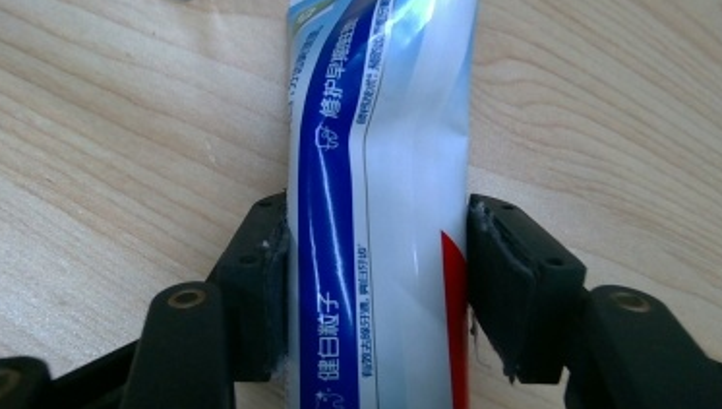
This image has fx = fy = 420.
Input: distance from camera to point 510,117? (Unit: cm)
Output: 13.1 centimetres.
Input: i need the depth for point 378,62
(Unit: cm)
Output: 8.2 centimetres.
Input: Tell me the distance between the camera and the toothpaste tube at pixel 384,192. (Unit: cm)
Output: 8.5 centimetres.
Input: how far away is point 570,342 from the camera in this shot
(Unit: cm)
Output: 7.1 centimetres.
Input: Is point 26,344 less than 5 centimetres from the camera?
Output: Nope.
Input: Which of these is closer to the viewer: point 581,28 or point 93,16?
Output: Point 93,16.
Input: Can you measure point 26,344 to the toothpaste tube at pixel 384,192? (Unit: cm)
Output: 9.0 centimetres.
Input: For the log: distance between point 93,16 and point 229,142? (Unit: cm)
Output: 4.8 centimetres.
